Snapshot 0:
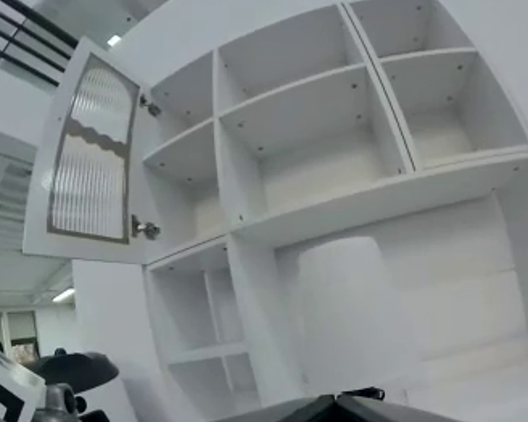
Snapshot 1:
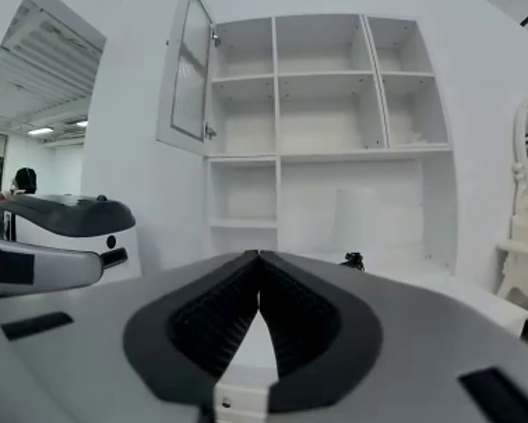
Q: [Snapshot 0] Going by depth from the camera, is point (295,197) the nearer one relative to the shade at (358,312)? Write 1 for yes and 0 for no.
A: 0
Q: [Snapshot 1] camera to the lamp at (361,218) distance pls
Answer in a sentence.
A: Measured from the camera, the lamp at (361,218) is 58.3 centimeters away.
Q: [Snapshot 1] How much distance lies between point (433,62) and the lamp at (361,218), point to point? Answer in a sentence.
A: Going straight from point (433,62) to the lamp at (361,218) covers 81.1 centimeters.
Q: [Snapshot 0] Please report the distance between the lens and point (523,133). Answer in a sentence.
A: Judging by eye, point (523,133) is 35.8 centimeters from the camera.
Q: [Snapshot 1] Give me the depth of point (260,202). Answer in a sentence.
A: From the lens, point (260,202) is about 105.8 centimeters away.
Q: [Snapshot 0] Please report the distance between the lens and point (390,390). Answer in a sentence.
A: In camera coordinates, point (390,390) has a depth of 48.7 centimeters.
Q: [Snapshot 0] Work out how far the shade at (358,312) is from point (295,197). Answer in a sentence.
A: Measured in 3D, the distance from the shade at (358,312) to point (295,197) is 58.8 centimeters.
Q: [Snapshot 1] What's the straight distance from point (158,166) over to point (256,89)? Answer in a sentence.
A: From point (158,166) to point (256,89) it is 71.6 centimeters.
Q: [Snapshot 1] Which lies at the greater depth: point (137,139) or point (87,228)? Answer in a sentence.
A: Between point (87,228) and point (137,139), the one that lies farther from the camera is point (137,139).
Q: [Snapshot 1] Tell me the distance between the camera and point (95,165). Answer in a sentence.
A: Seen from the camera, point (95,165) lies at a depth of 123.1 centimeters.
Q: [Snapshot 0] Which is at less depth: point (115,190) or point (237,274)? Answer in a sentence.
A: Of point (115,190) and point (237,274), the shallower in depth is point (237,274).
